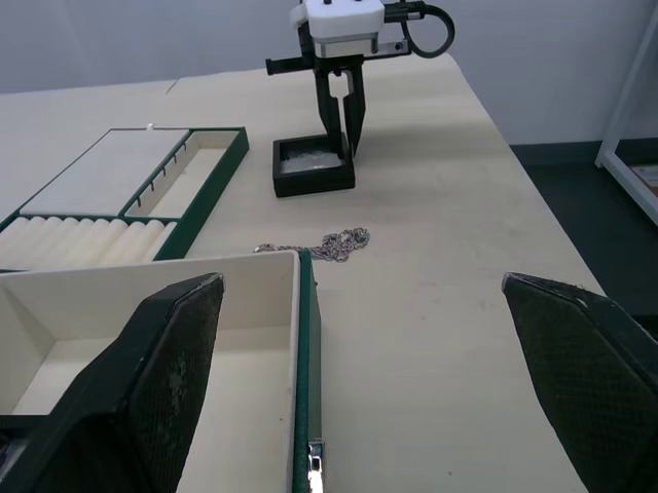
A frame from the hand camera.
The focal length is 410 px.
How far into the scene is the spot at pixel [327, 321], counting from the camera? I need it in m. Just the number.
0.233
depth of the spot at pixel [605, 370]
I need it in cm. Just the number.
6.4
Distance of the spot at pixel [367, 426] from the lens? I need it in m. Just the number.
0.185
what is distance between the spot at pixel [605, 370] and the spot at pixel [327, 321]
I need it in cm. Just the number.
17.6
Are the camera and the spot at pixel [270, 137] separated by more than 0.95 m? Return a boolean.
false
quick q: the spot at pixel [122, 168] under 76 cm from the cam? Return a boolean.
true
